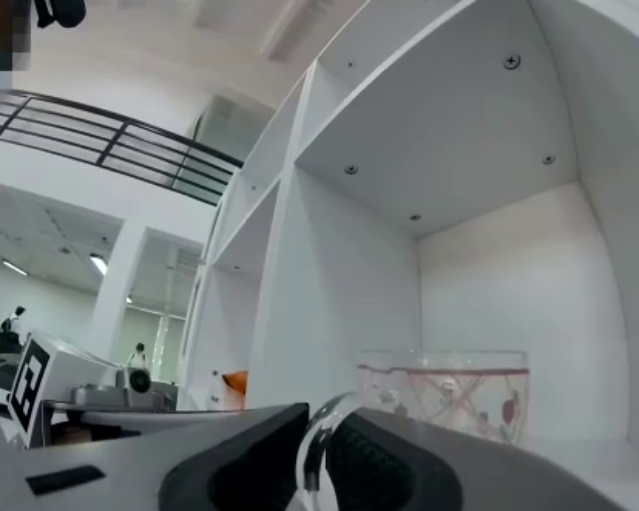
What is the distance between the camera and the spot at [414, 281] in m? -> 0.343
Please compute the straight-line distance between the spot at [218, 283] and the spot at [221, 94]. Answer in m. -> 3.970
camera to the spot at [218, 283] distance pls
Answer in m. -> 0.573
Relative to the camera, is the spot at [181, 244] farther off than the spot at [436, 167]? True or false? -> True
how far away is the spot at [264, 249] from the camera in this shot
Answer in m. -> 0.482
